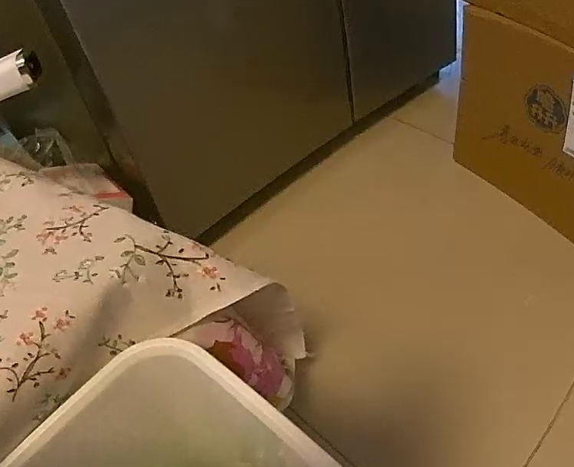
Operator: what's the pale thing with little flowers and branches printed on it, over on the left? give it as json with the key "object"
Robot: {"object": "floral cloth or cover"}
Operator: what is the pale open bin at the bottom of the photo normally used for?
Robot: holding or storing things
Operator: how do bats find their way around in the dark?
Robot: most bats make high-pitched sounds and listen for the echoes.
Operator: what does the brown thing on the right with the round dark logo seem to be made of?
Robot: cardboard
Operator: The grey fridge at pixel <197, 28> and pixel <292, 155>: which of them is farther from the lens?
Robot: Pixel <292, 155>
